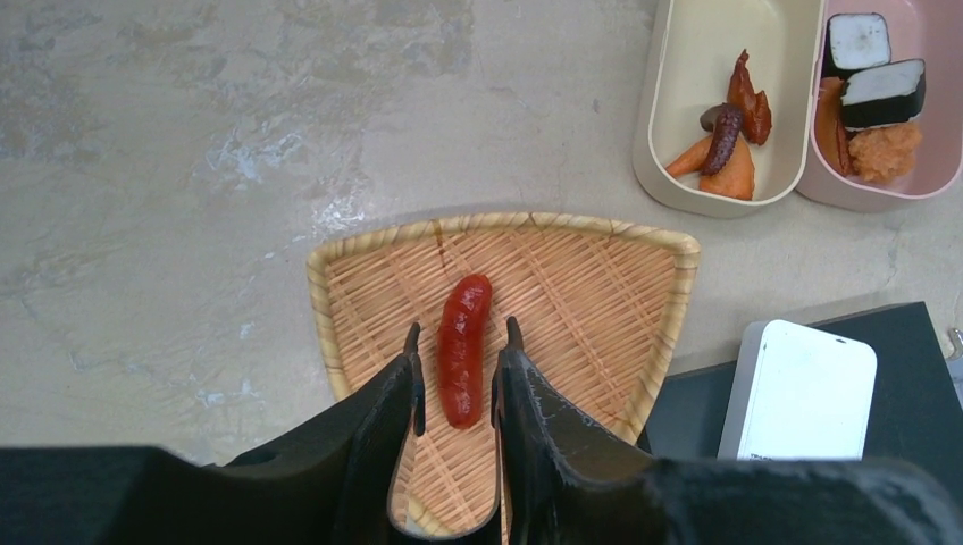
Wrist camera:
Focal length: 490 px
how far the woven tray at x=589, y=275 from gripper fingers
(in mm) Roughly is fine.
Answer: 173 mm
